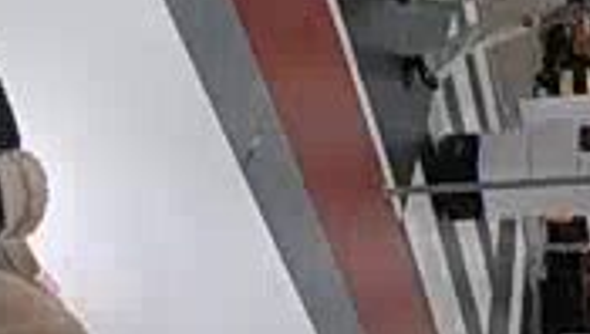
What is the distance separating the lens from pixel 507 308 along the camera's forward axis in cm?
686.5

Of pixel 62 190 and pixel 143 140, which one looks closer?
pixel 62 190

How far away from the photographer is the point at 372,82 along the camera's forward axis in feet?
12.652

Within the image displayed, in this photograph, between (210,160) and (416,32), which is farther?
(416,32)

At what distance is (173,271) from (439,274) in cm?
427.7

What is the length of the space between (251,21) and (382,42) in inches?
63.55

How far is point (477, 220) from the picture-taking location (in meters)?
5.885

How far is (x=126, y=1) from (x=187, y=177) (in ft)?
0.548

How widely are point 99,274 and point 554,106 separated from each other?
7.754 metres

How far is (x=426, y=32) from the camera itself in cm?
502.4

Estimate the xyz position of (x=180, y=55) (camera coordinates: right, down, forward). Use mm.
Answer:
(-107, -104, 675)

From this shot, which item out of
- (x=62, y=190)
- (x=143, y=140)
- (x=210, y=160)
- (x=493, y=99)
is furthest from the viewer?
(x=493, y=99)

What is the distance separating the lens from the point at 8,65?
0.482 m

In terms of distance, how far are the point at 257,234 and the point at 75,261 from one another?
0.283 m

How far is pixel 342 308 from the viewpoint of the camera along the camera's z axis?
3.187 m

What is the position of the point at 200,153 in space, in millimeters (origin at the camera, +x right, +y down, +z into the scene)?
(-91, -13, 695)

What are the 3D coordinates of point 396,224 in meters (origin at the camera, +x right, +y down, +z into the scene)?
(0.546, 0.312, 4.018)

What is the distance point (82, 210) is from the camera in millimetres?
539

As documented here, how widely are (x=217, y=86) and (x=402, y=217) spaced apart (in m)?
2.072

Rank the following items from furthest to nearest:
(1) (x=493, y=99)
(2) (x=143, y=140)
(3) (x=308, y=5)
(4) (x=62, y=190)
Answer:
(1) (x=493, y=99) → (3) (x=308, y=5) → (2) (x=143, y=140) → (4) (x=62, y=190)

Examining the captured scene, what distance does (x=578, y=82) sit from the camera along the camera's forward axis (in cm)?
952.5

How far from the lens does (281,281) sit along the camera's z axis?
2.736 ft
